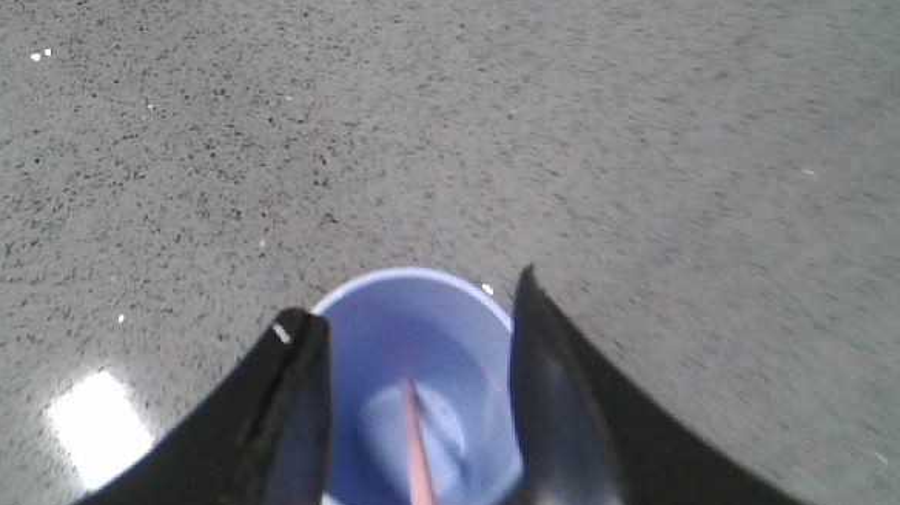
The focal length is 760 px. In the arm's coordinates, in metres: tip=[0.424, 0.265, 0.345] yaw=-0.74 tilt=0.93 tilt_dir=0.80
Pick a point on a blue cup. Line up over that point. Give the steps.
Blue cup: at (423, 324)
Going straight down, the gripper lands at: (409, 488)
Offset right in the picture ~ 0.007 m
Offset up in the picture ~ 0.059 m
Picture right, in the arm's axes = (cos(yaw), sin(yaw)) = (cos(-0.74), sin(-0.74)) = (0.738, -0.674)
Picture up, in the arm's axes = (-sin(yaw), cos(yaw)) = (0.674, 0.738)
Move = offset right * picture right + offset up * picture up = 0.007 * (0.738, -0.674) + 0.059 * (0.674, 0.738) = (0.045, 0.039) m
Goal = tip + move = (0.424, 0.265) + (0.045, 0.039) = (0.469, 0.304) m
Length of the move = sqrt(0.045**2 + 0.039**2) = 0.060 m
Lined up before moving (within 0.02 m)? 0.060 >= 0.02, so no
